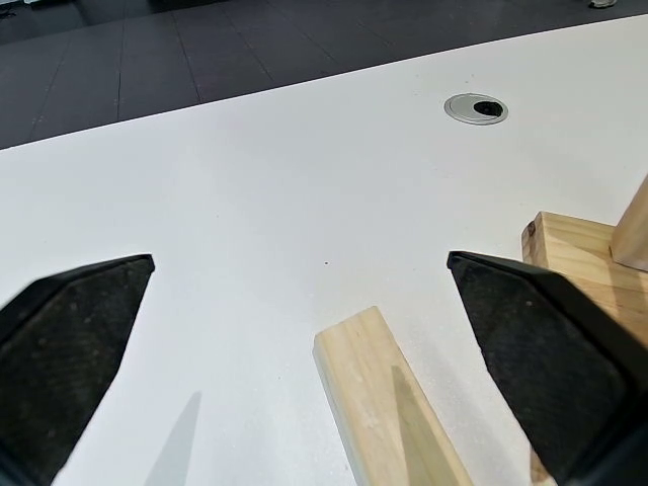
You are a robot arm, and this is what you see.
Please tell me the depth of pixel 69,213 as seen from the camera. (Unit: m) Approximately 0.276 m.
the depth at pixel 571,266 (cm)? Approximately 19.5 cm.
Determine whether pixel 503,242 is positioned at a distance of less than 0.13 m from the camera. No.
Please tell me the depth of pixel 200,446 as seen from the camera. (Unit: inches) Approximately 6.1 in.
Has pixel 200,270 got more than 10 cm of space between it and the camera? Yes.
